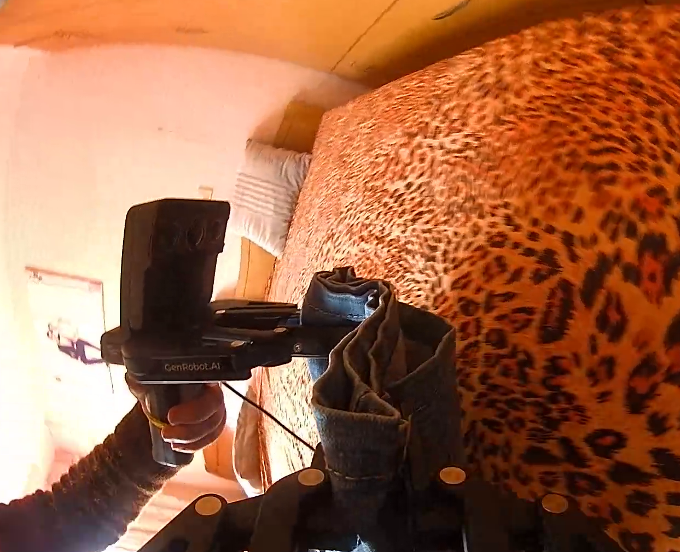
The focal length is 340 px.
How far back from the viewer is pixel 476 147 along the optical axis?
0.747 feet

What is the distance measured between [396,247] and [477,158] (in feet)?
0.412

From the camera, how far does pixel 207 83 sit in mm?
1501

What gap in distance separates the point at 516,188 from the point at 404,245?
142 mm

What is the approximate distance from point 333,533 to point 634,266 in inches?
5.49

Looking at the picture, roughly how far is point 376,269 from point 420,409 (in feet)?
0.870

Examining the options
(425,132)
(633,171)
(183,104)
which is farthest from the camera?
(183,104)

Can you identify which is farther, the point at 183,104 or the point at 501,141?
the point at 183,104

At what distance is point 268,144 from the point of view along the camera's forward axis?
66.65 inches

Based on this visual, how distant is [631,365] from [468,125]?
8.80 inches

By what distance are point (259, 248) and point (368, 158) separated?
144.7 centimetres

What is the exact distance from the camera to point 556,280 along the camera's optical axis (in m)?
0.135

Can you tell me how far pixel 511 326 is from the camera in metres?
0.158

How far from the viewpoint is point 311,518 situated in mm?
67

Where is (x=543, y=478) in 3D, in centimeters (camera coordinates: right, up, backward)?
(8.9, -8.8, -10.9)

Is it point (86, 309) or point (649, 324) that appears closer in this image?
point (649, 324)

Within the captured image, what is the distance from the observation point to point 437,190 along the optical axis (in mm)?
271

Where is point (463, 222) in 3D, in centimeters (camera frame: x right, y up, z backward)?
(8.5, 3.9, -22.5)

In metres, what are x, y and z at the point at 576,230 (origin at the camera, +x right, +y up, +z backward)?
(0.108, 0.025, -0.128)

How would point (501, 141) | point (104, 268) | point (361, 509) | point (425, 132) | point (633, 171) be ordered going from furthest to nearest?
point (104, 268) → point (425, 132) → point (501, 141) → point (633, 171) → point (361, 509)

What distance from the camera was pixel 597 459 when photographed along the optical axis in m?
0.087

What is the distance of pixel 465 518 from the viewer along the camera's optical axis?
2.19 inches

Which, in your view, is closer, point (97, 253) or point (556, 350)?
point (556, 350)
